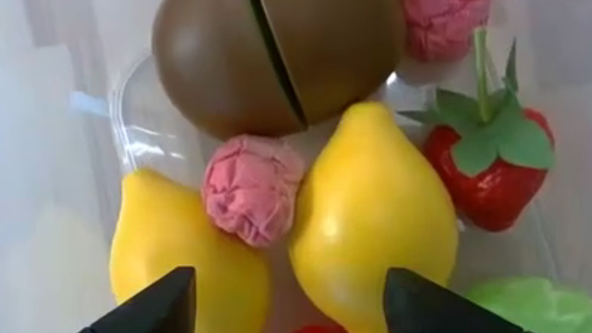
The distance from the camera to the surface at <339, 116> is 0.130m.
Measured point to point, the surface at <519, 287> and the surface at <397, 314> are 0.043m apart.
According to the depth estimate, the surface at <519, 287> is 0.123m from the camera.
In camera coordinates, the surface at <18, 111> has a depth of 0.171m.
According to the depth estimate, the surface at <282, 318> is 0.152m from the camera.
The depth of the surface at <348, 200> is 0.114m.
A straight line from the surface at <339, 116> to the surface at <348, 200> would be 0.027m long.
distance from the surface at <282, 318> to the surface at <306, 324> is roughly 0.008m
